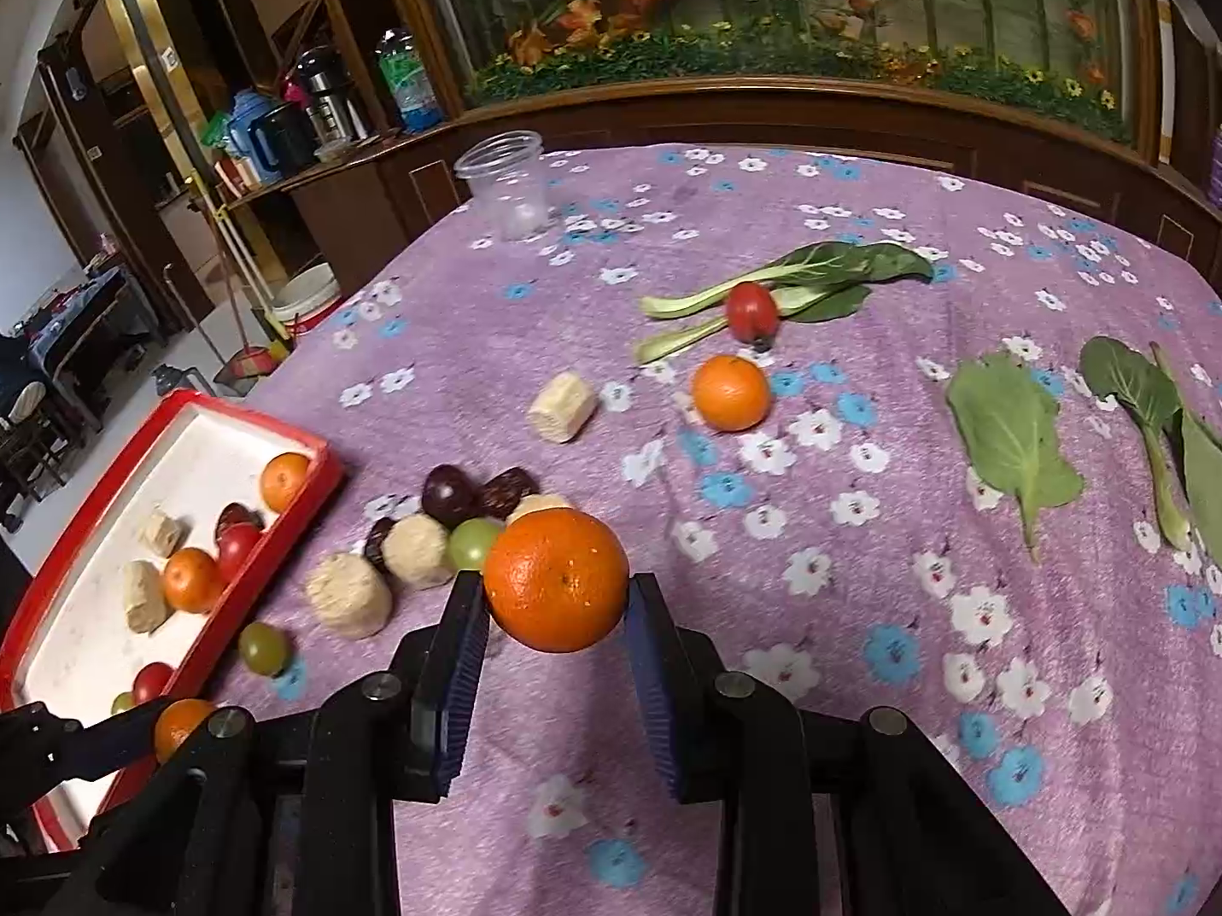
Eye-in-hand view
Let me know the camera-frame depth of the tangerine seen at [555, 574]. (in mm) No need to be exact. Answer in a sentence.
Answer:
From the lens, the tangerine seen at [555, 574] is about 109 millimeters away.
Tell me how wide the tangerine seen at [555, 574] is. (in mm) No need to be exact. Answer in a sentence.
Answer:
The real-world width of the tangerine seen at [555, 574] is close to 32 millimeters.
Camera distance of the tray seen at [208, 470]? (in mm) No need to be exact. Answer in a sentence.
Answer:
In this image, the depth of the tray seen at [208, 470] is roughly 310 millimeters.
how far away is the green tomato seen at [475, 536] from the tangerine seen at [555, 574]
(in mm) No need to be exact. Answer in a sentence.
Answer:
As the crow flies, the tangerine seen at [555, 574] to the green tomato seen at [475, 536] is 105 millimeters.
